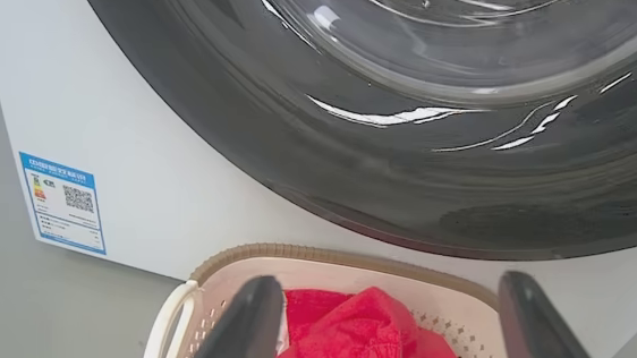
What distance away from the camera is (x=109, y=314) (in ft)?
1.971

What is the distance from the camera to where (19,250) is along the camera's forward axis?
0.636 metres

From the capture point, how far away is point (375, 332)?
0.416 m

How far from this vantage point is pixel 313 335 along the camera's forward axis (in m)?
0.441

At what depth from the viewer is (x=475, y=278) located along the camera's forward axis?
511mm

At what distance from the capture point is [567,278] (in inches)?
19.38

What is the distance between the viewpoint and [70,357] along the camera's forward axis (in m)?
0.553

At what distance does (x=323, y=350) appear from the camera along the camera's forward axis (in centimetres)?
42.8
